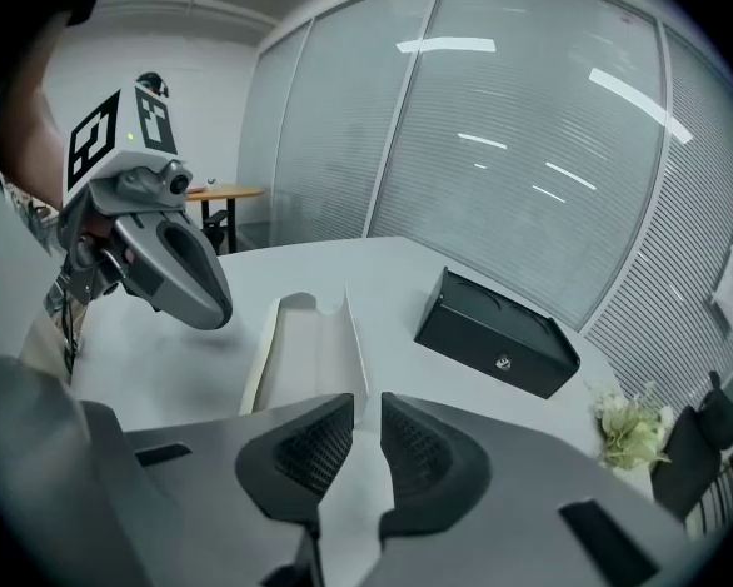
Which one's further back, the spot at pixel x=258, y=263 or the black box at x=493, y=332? It would be the spot at pixel x=258, y=263.
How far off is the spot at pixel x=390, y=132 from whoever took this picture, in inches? It's roughly 30.5 in from the lens.
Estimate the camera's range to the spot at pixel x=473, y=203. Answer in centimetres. The depth is 67.8 cm.
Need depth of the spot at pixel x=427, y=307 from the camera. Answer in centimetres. It's 30.7 cm away.
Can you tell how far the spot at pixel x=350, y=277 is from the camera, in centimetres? 39.3 cm from the camera.
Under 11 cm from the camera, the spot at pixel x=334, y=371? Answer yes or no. no
